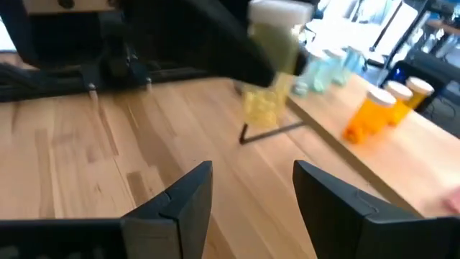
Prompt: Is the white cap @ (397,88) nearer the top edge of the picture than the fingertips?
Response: Yes.

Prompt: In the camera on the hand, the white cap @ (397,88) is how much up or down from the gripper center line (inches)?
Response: Shift 0.3 inches up to line up.

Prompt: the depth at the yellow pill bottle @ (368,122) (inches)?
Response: The camera is 9.9 inches from the yellow pill bottle @ (368,122).

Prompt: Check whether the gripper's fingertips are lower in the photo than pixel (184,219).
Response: No.

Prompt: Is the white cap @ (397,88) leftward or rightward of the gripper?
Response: Right, I think.

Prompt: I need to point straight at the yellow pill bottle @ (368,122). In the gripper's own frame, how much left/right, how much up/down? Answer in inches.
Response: The alignment correction needed for the yellow pill bottle @ (368,122) in the tool frame is 5.3 inches right and 1.0 inches down.

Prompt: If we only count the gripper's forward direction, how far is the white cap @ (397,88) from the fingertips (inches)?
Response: Estimated 6.2 inches.

